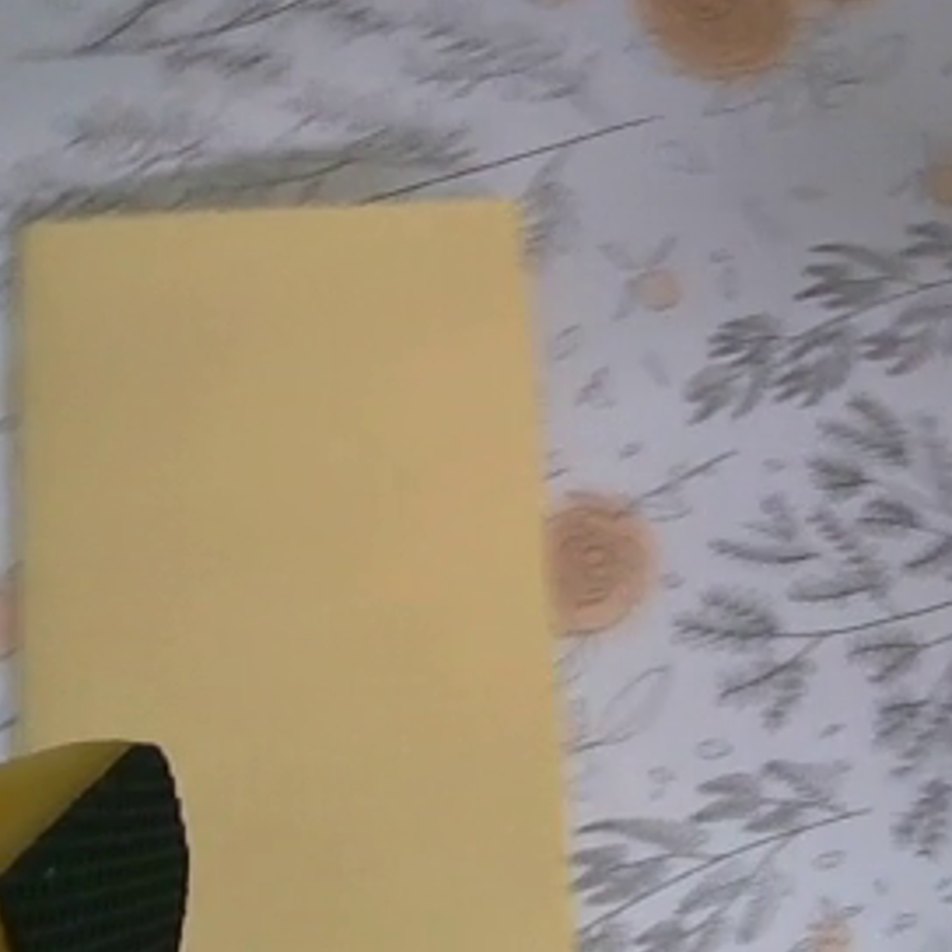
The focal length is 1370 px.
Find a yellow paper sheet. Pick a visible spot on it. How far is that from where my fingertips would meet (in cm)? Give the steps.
Where the fingertips would meet: at (647, 795), depth: about 9.4 cm
Yellow paper sheet: at (278, 407), depth: about 27.3 cm
Forward = object depth - fingertip depth = 27.3 - 9.4 = 17.9 cm
Right of the fingertips: about -7.0 cm
Down from the fingertips: about -1.2 cm
Straight-line distance = sqrt(forward^2 + right^2 + down^2) = sqrt(17.9^2 + (-7.0)^2 + (-1.2)^2) = 19.3 cm
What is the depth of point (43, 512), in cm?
25.4
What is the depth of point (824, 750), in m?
0.304
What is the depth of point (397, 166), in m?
0.296
